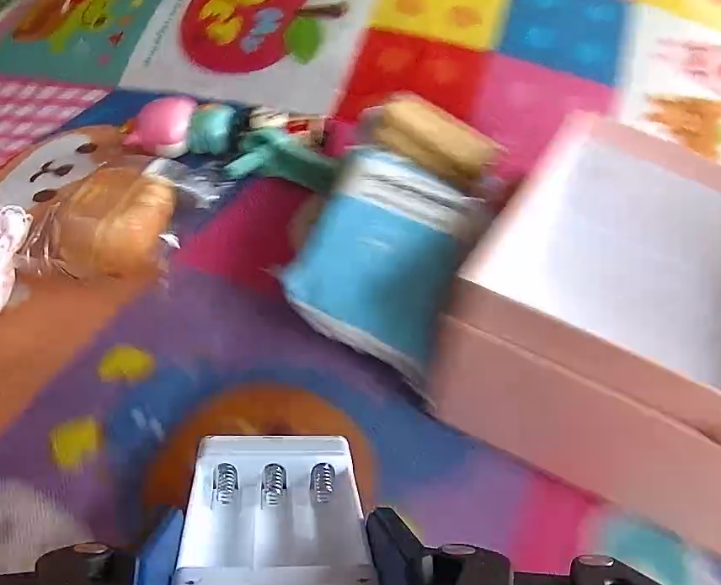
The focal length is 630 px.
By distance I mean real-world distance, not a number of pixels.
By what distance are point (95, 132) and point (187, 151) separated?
0.314 feet

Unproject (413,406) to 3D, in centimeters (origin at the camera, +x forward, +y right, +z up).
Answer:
(24.6, 2.2, -4.5)

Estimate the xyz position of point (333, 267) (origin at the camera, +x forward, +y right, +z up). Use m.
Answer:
(0.249, -0.010, 0.010)

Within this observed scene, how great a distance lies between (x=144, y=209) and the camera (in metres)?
0.282

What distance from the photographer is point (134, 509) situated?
0.199m

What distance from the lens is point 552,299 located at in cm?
30.6

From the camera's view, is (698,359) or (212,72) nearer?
(698,359)

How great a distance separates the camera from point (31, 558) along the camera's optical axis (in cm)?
17.8

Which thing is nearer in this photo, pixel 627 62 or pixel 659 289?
pixel 659 289

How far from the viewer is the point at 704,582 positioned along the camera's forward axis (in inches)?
7.51

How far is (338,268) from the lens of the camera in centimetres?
24.9

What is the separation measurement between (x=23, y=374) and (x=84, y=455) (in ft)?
0.188

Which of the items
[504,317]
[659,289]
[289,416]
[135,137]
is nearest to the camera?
[504,317]

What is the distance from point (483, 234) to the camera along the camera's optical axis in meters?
0.266

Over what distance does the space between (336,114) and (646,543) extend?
35.3cm

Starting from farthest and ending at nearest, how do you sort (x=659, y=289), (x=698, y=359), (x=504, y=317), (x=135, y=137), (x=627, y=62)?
(x=627, y=62) → (x=135, y=137) → (x=659, y=289) → (x=698, y=359) → (x=504, y=317)

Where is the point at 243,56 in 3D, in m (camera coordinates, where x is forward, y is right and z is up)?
(0.477, -0.089, 0.192)

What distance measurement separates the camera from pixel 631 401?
18.1 centimetres

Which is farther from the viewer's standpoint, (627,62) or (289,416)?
(627,62)

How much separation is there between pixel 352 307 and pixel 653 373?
0.118 meters

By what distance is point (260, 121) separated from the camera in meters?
0.379

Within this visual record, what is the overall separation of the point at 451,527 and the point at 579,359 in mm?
72

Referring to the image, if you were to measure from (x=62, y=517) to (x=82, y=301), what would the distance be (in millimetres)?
118
